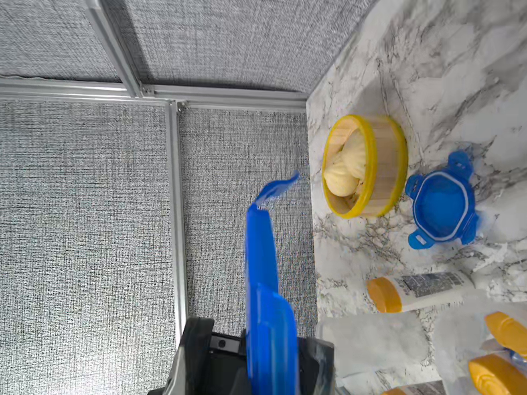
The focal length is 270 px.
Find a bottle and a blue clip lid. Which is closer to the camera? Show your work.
Bottle: pixel (401, 293), depth ~ 29.2 cm
Blue clip lid: pixel (439, 191), depth ~ 34.9 cm
Compare the depths: 29.2 < 34.9
Closer: bottle
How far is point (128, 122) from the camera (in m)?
0.753
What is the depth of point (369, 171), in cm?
39.7
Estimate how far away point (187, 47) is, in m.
0.628
